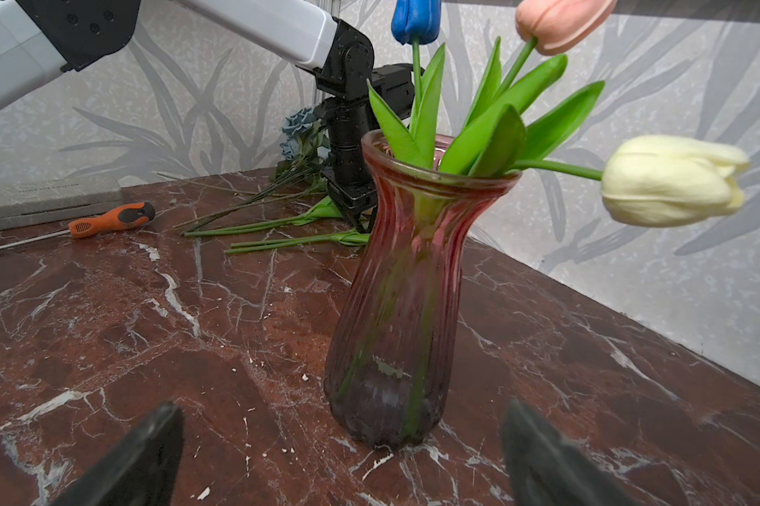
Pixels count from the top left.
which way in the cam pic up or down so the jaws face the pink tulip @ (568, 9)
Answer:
up
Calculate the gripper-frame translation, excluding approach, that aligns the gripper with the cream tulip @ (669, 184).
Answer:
right by 0.129 m and up by 0.036 m
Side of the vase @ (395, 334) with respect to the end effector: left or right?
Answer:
right
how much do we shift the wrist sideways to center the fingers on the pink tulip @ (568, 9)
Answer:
right by 0.117 m
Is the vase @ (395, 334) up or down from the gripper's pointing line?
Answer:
down
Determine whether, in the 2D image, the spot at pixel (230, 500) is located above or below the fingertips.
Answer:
below
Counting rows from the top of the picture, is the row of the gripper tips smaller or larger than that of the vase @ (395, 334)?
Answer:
larger
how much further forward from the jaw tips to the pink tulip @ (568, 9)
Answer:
0.139 m
